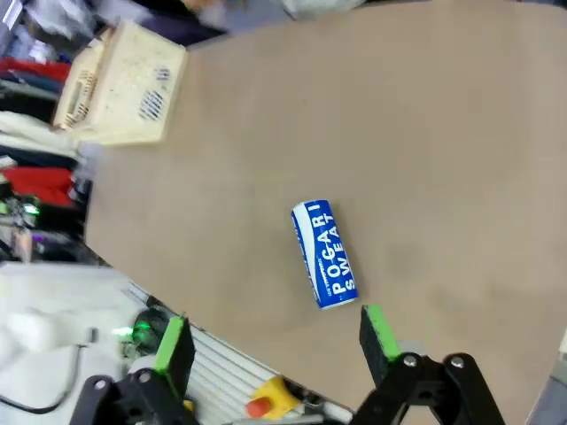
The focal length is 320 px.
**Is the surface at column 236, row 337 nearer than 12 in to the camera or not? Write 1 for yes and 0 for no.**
0

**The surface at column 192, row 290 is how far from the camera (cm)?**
57.4 cm

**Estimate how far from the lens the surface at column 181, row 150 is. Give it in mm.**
646 mm

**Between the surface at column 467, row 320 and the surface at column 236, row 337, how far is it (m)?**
0.354 m

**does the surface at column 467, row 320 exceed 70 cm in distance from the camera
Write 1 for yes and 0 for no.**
0

